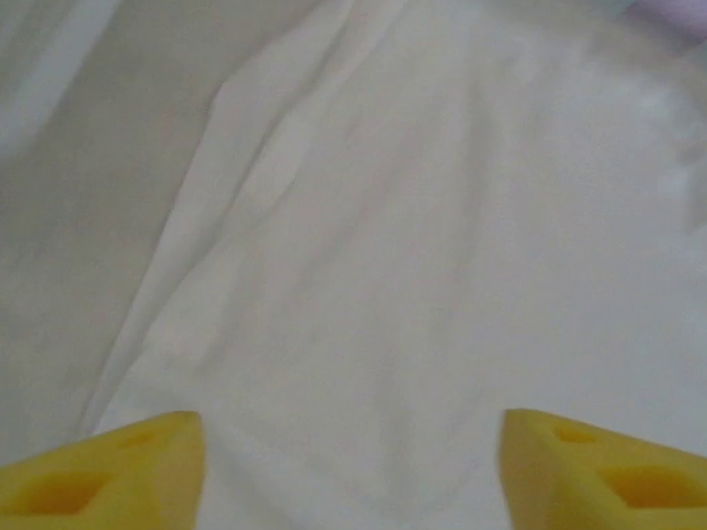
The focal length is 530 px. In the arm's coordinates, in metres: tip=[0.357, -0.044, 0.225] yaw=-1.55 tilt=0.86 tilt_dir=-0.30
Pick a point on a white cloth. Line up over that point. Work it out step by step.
White cloth: at (487, 215)
Spot straight below the gripper: (211, 435)
Error right in the picture ≈ 0.173 m
Error up in the picture ≈ 0.140 m
Picture right, in the arm's axes = (cos(yaw), sin(yaw)) = (cos(-1.55), sin(-1.55)) = (0.021, -1.000)
Picture up, in the arm's axes = (-sin(yaw), cos(yaw)) = (1.000, 0.021)
Move = error right × picture right + error up × picture up = 0.173 × (0.021, -1.000) + 0.140 × (1.000, 0.021) = (0.144, -0.170) m
Goal = tip + move = (0.357, -0.044) + (0.144, -0.170) = (0.501, -0.214) m
Distance to move = √(0.144² + (-0.170)²) = 0.223 m
Lined up already (within 0.02 m)? 0.223 ≥ 0.02, so no
